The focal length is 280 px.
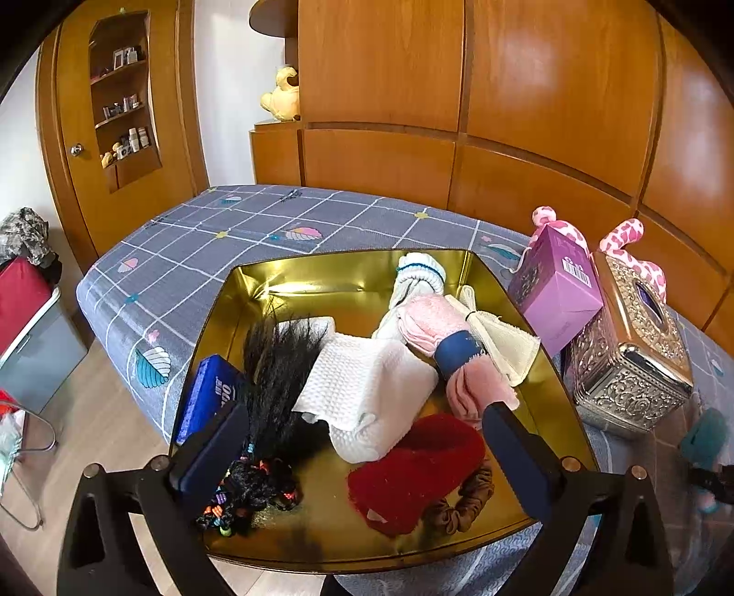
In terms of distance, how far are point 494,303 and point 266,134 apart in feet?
2.453

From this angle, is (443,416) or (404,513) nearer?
(404,513)

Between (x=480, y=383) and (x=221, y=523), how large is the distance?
0.648 feet

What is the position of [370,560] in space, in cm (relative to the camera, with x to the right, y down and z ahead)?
(0.4, 15.6, 13.2)

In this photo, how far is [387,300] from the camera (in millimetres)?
312

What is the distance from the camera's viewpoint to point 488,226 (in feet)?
1.540

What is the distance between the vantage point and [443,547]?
0.448 feet

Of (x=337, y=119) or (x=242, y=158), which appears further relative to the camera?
(x=242, y=158)

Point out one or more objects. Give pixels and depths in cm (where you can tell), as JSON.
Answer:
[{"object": "blue pack", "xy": [207, 394], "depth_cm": 16.5}, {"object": "purple box", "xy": [555, 289], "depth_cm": 19.7}, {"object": "black wig", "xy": [275, 367], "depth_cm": 18.7}, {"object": "brown scrunchie", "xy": [464, 504], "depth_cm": 14.0}, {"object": "floor", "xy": [92, 436]}, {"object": "silver embossed tissue box", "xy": [633, 349]}]

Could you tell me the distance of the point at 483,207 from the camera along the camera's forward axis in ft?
1.666

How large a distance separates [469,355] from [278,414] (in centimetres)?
14.2

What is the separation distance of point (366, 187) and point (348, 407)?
57.1 centimetres

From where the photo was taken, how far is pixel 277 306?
1.010 ft

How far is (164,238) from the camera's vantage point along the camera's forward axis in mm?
477

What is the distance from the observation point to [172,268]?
387 mm

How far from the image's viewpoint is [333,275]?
30.6 centimetres

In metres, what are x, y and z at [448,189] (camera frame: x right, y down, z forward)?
(0.174, -0.270, 0.521)

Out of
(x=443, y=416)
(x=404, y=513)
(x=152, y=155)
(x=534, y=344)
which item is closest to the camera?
(x=404, y=513)
